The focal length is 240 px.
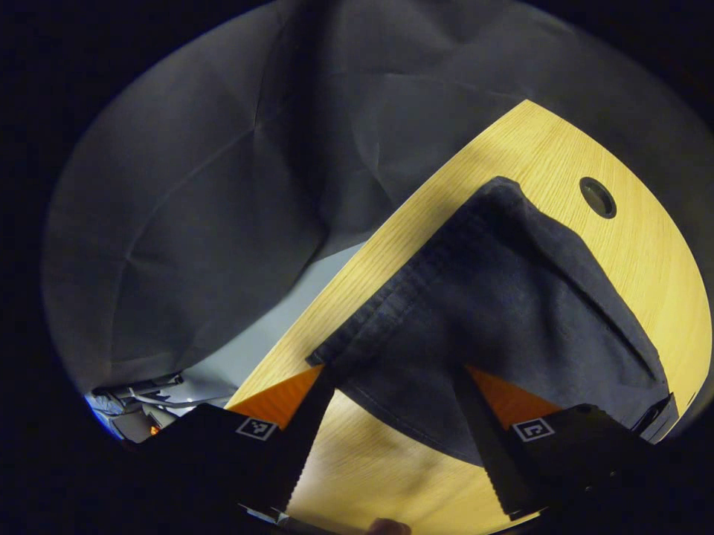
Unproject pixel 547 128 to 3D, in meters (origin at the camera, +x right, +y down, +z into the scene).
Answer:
(0.257, -0.233, 0.199)

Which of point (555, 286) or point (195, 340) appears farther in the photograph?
point (195, 340)

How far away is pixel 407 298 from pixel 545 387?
158 millimetres

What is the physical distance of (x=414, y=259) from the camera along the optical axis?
17.8 cm

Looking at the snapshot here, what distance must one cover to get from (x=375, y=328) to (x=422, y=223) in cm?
10.1

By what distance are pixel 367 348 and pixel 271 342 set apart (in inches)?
34.78

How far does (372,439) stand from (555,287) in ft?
0.71

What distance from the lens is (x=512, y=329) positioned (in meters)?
0.15

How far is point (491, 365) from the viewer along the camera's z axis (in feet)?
0.48

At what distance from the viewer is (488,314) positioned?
0.521ft

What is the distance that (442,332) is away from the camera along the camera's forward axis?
160 millimetres

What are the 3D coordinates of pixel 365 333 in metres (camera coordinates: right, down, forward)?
(0.005, 0.054, 0.168)

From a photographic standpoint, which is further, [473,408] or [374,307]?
[374,307]

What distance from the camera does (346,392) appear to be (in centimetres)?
15.8

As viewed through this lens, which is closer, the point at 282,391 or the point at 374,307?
the point at 282,391

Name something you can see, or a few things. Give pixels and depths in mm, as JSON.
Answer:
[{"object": "cuff hem", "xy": [396, 297], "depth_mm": 172}]

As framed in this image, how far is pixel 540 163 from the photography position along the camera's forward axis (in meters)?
0.19

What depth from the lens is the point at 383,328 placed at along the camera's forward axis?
16.7cm
